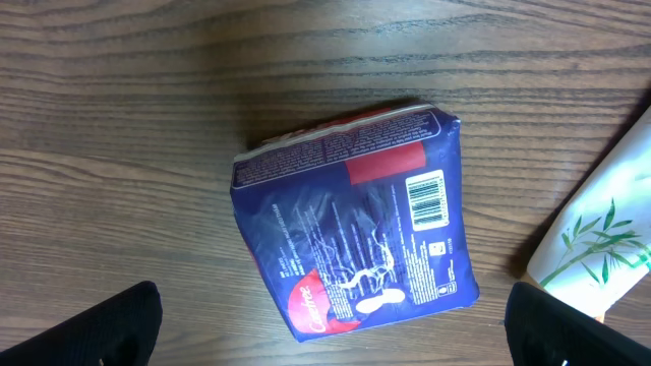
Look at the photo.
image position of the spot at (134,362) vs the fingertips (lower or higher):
lower
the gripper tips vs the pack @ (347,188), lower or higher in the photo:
lower
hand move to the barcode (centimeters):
4.9 to the right, then 0.1 up, then 7.5 forward
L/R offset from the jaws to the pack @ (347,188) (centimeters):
1.1 to the right
